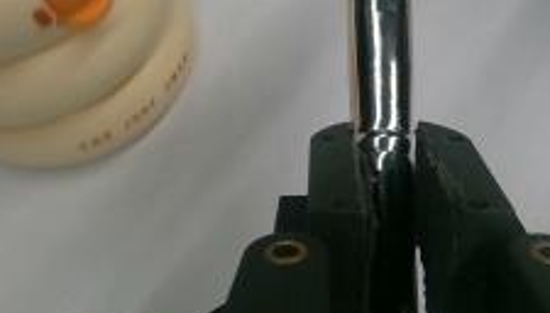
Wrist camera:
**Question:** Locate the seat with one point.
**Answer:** I can't tell, because I don't see any seat.

**Question:** Camera distance of the spot at pixel 33,89?
**Answer:** 16.7cm

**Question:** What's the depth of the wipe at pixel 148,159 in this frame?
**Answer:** This image doesn't seem to have a wipe in it.

